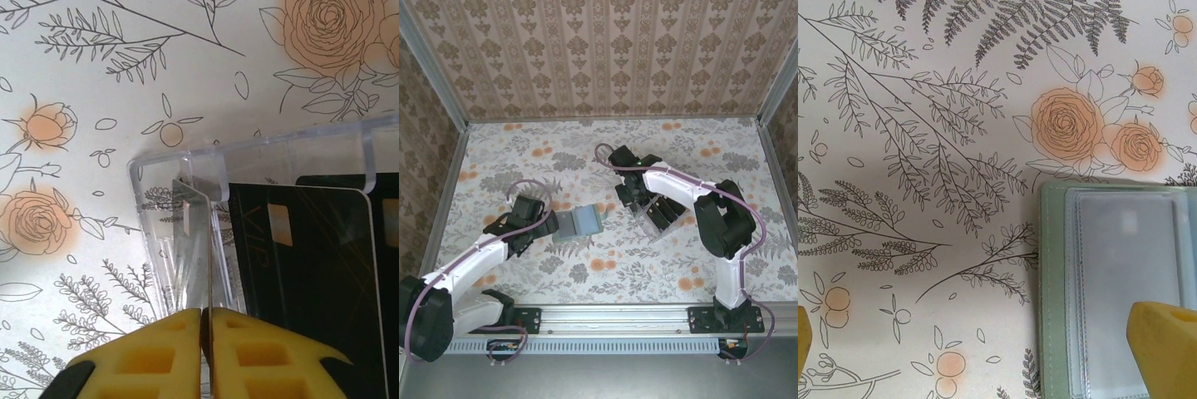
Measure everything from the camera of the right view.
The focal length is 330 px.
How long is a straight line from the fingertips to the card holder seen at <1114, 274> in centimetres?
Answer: 9.2 centimeters
